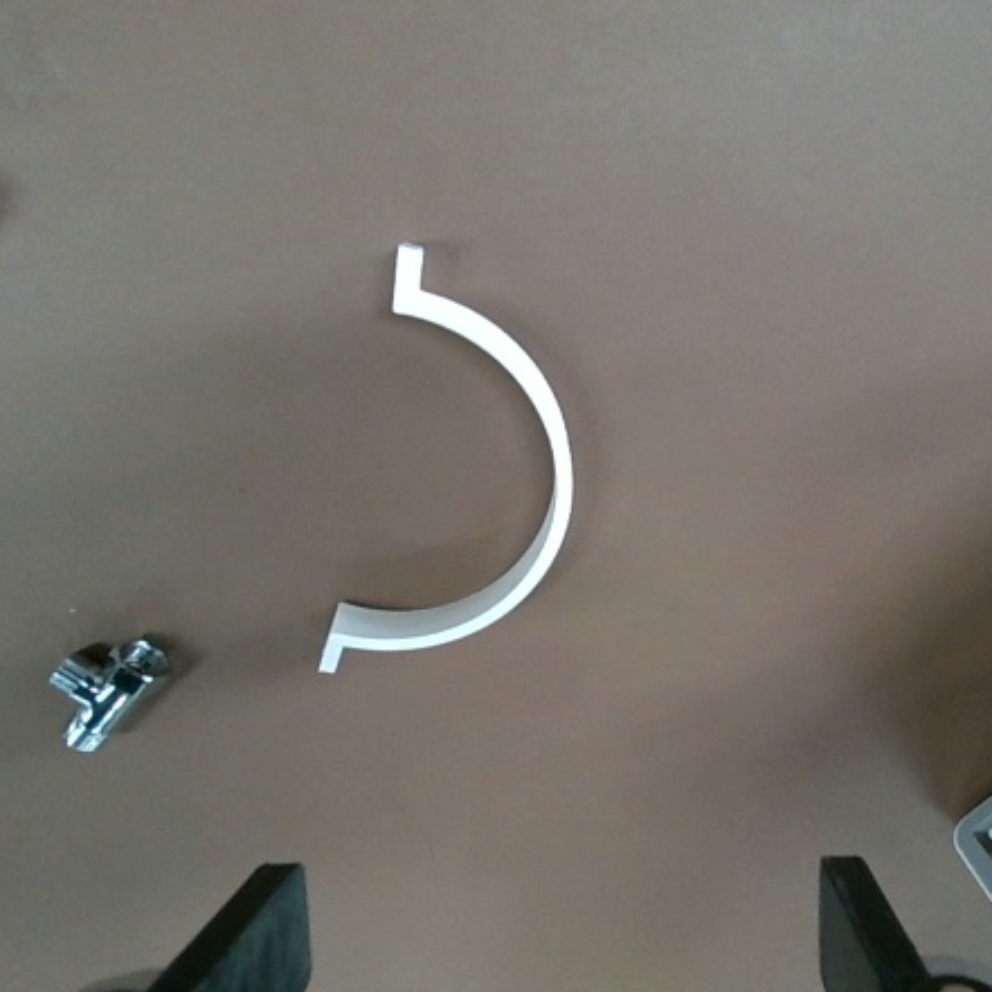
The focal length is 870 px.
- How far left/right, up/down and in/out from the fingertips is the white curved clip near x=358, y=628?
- 11.2 cm to the left, 0.5 cm up and 23.7 cm forward
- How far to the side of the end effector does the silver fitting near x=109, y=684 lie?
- 22.5 cm to the left
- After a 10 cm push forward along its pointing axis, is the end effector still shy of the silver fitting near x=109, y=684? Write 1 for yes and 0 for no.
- 1
